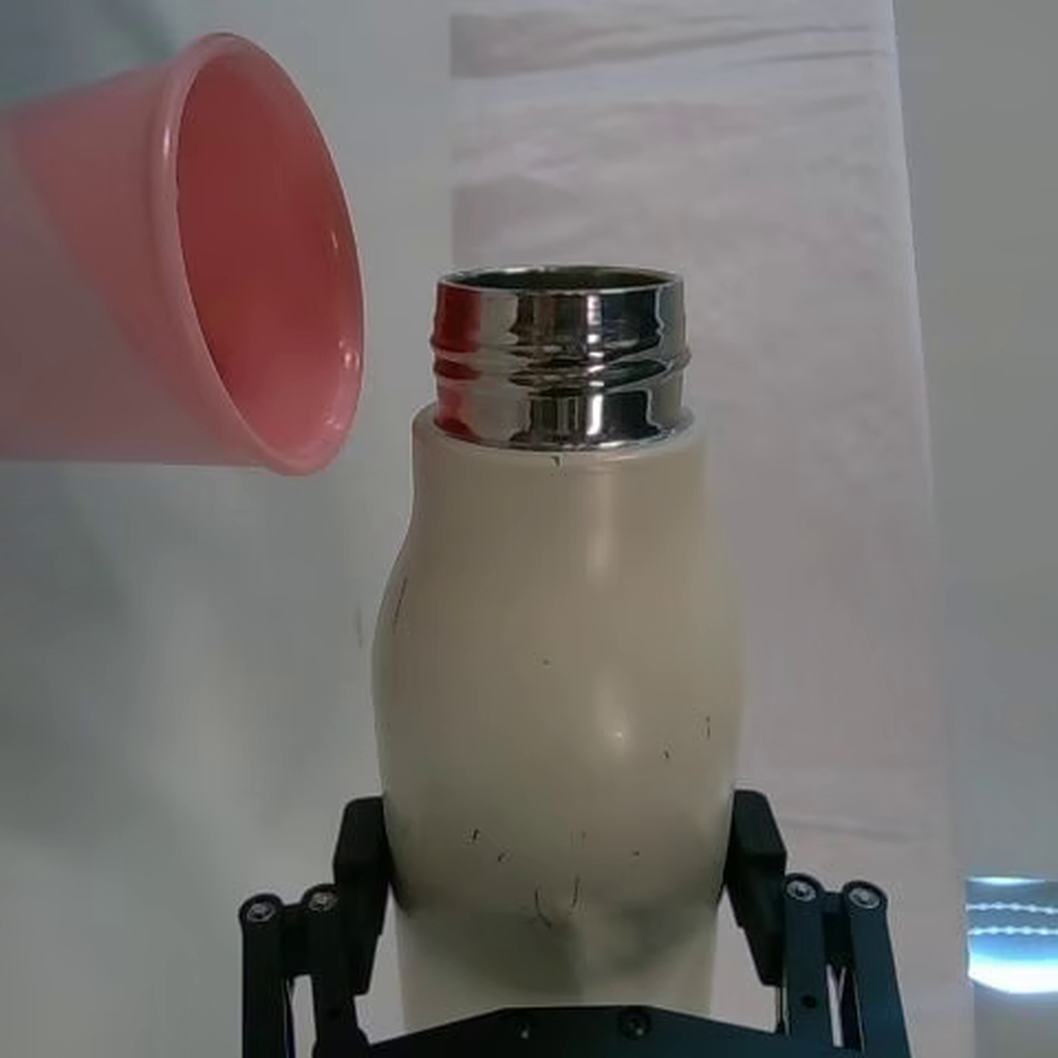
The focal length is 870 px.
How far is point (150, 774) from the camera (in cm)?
23.7
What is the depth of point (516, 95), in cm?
62.9
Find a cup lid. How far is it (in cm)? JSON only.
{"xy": [144, 278], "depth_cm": 11.2}
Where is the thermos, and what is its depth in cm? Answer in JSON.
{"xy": [556, 706], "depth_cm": 13.0}
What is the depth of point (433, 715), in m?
0.138
